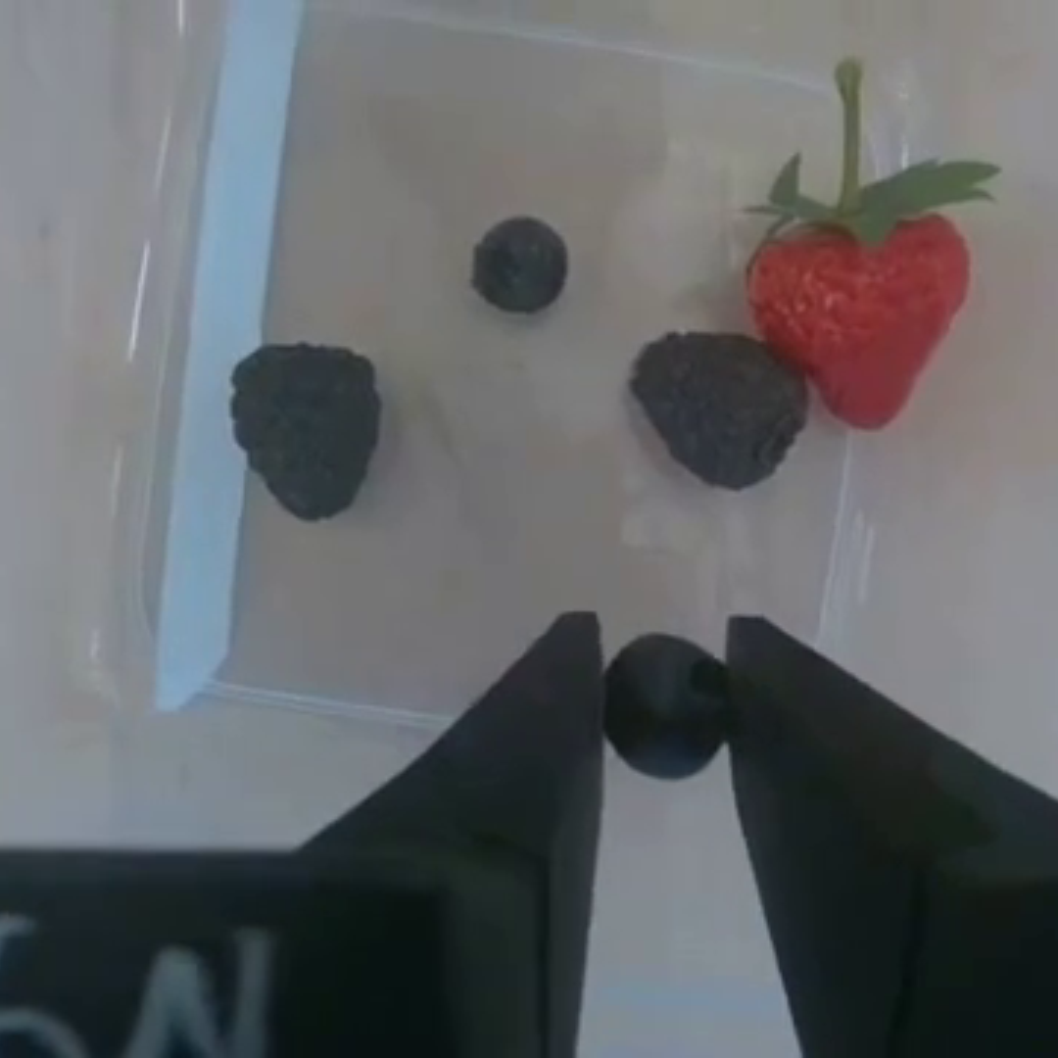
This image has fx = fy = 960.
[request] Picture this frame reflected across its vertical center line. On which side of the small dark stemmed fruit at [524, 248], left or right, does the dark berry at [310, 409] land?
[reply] Right
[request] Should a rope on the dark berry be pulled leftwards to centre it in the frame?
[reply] No
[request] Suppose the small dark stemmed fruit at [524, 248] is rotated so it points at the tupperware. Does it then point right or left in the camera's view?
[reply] Left
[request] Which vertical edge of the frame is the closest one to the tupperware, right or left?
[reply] Left
